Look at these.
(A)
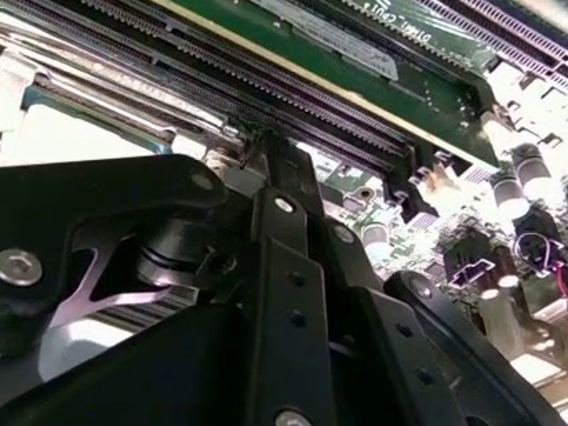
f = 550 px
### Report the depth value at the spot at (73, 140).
About 15.1 cm

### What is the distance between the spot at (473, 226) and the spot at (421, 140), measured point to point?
About 4.6 cm

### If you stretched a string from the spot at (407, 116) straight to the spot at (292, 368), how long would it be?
About 5.9 cm

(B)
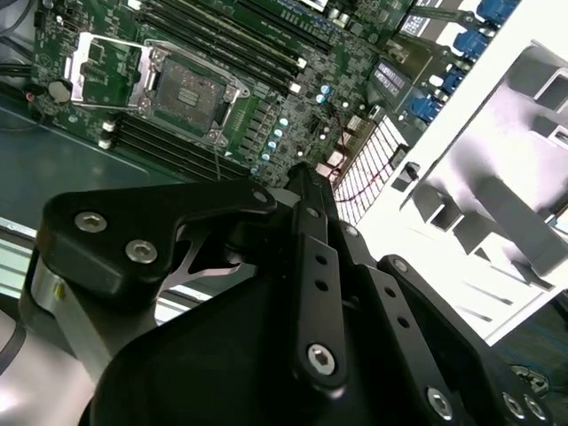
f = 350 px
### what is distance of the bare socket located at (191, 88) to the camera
About 33.0 cm

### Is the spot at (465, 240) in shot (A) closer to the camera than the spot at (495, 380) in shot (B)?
No

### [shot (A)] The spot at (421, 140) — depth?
About 14.8 cm

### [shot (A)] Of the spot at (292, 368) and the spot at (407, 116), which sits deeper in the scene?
The spot at (407, 116)

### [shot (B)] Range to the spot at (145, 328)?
About 7.3 cm

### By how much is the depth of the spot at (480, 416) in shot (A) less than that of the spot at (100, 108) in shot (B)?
24.1 cm

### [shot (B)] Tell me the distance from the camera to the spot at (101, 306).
About 7.3 cm

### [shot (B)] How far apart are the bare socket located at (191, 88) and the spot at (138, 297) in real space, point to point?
About 29.4 cm

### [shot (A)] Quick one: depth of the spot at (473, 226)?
About 17.9 cm

